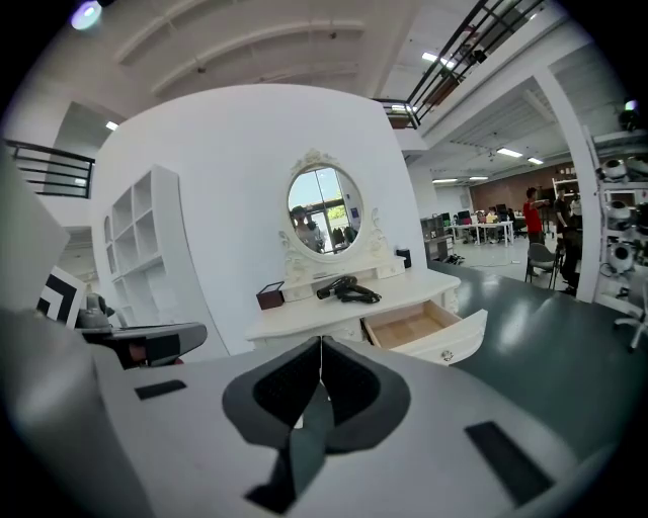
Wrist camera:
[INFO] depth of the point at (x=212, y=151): 810 mm
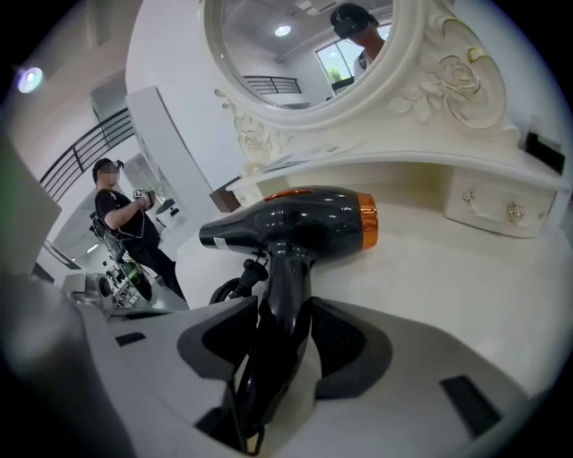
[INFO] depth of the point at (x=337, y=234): 114 mm
